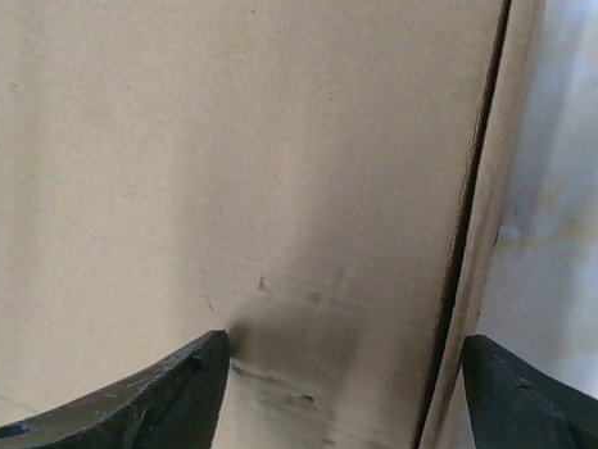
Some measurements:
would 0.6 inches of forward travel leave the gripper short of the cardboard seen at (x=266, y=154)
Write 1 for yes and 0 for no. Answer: 1
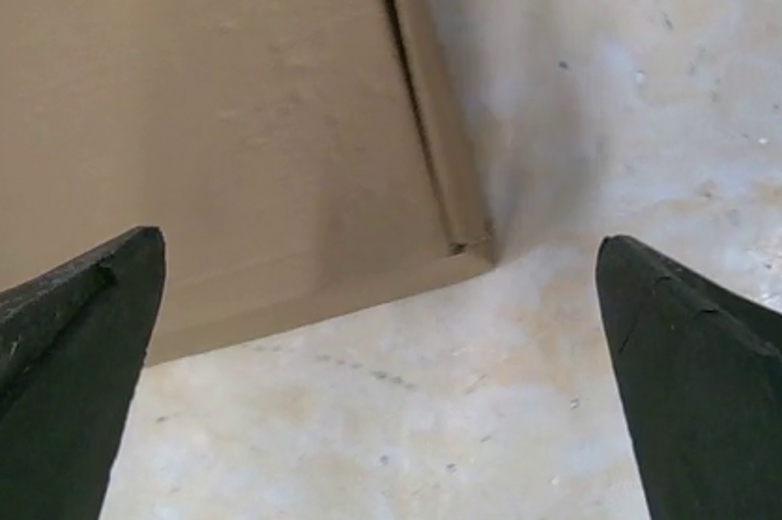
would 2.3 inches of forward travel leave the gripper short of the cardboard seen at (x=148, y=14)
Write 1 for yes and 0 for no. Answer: 1
